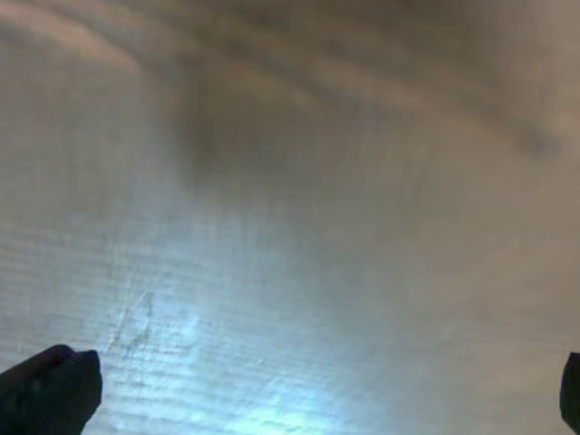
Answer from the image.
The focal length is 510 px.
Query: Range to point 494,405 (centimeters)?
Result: Somewhere near 22.9 centimeters.
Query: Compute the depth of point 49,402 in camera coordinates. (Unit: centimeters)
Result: It's 8.7 centimeters away.
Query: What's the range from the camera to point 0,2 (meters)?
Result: It's 0.199 meters away.
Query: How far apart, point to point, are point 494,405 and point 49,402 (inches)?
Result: Looks like 7.9 inches.
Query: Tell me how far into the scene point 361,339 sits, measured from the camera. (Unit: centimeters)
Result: Depth: 22.2 centimeters.
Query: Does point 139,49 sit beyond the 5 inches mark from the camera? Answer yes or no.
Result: yes
